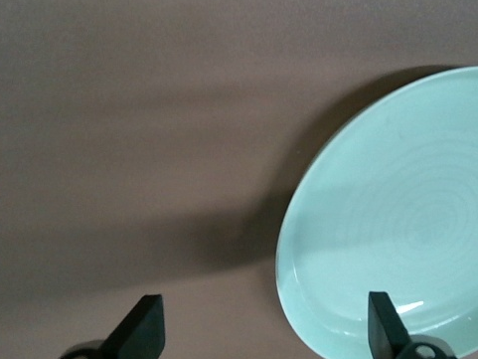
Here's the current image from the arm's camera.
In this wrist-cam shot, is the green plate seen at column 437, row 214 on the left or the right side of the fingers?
right
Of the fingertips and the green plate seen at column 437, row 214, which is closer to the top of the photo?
the green plate seen at column 437, row 214
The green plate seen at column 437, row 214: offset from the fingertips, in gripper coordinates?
right 3.6 in, up 1.0 in, forward 2.1 in
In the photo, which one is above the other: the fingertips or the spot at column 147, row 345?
the fingertips
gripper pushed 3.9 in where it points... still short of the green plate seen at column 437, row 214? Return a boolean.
false
